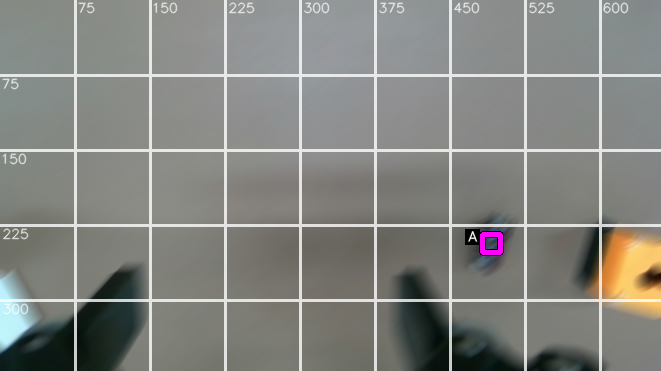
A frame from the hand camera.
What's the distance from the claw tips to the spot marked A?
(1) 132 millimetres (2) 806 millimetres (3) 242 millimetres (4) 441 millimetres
4
